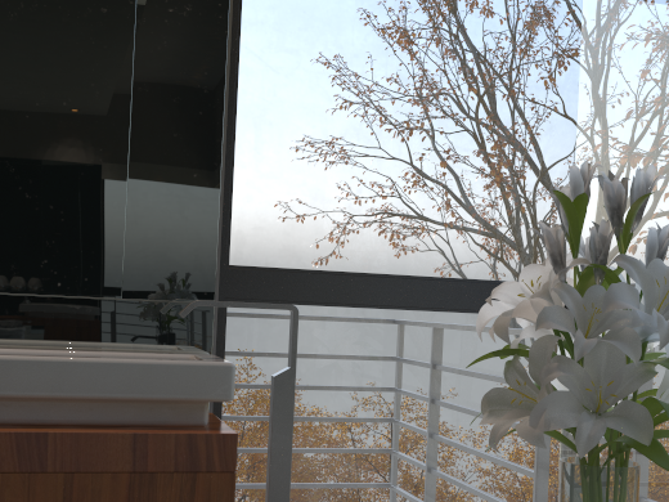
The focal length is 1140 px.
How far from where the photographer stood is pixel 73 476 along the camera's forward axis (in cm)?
239

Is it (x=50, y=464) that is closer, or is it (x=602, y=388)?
(x=602, y=388)

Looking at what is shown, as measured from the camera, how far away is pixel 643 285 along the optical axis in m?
1.85

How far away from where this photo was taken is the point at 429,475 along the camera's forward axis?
8798 mm

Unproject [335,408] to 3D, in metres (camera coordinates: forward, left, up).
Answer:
(5.44, 0.00, -0.75)

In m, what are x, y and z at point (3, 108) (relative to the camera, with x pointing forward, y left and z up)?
(2.83, 0.78, 0.33)

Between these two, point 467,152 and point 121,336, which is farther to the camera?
point 467,152

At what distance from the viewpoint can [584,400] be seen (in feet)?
6.11

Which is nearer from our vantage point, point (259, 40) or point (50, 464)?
point (50, 464)

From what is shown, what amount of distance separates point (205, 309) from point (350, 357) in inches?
243

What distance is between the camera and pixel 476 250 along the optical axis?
5.78 m

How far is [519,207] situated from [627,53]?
1781cm

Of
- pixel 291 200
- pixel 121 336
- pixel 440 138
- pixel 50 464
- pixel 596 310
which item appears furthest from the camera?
pixel 440 138

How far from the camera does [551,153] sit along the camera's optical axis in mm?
5983

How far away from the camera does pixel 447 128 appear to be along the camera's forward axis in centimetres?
579

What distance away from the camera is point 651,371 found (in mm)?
1810

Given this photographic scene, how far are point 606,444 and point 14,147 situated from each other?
165 cm

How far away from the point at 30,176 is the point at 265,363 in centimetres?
266

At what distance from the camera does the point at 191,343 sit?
115 inches

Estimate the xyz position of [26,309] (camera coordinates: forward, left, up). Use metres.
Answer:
(2.84, 0.73, -0.14)

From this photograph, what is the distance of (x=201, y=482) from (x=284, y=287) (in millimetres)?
693

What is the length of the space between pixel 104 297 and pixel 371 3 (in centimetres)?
335

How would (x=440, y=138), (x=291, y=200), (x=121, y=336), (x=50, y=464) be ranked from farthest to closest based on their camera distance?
(x=440, y=138)
(x=291, y=200)
(x=121, y=336)
(x=50, y=464)
